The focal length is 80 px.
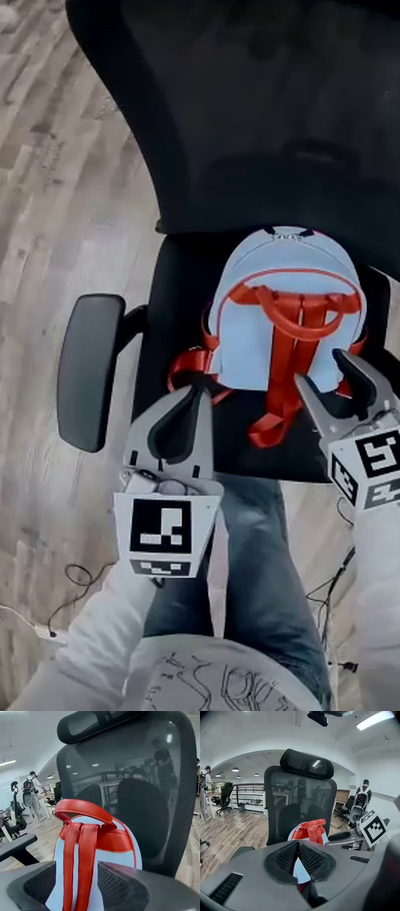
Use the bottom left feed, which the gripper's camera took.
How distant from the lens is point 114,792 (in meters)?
0.252

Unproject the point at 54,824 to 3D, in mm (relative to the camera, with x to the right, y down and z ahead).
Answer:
(-1155, 338, 1942)

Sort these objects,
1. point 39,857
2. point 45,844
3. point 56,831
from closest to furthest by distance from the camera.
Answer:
point 39,857, point 45,844, point 56,831

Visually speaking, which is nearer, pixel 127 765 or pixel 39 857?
pixel 127 765

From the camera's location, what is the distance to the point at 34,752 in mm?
3207

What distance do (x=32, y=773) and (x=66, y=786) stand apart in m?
3.252

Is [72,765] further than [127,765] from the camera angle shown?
Yes

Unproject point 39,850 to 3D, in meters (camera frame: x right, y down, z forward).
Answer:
(-0.972, 0.654, 1.047)

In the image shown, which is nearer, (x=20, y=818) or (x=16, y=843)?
(x=16, y=843)

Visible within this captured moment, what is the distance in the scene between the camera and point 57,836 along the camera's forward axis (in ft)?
4.608

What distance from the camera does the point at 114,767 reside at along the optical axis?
24.4 centimetres

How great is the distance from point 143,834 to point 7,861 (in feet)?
6.684

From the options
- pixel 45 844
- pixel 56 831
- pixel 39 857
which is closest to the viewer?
pixel 39 857

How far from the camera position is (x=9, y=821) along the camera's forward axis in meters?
0.944

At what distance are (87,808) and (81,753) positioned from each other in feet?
0.961

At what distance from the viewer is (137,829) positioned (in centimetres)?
23.1

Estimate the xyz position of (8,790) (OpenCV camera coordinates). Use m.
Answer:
(-4.824, -1.323, 2.866)

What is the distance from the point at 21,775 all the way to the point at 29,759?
1.091 meters

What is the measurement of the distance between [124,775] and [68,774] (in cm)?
22.7

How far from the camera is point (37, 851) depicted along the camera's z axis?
103.6cm

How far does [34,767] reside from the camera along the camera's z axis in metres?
3.820

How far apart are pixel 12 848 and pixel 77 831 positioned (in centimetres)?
29.6

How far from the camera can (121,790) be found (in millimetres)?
241
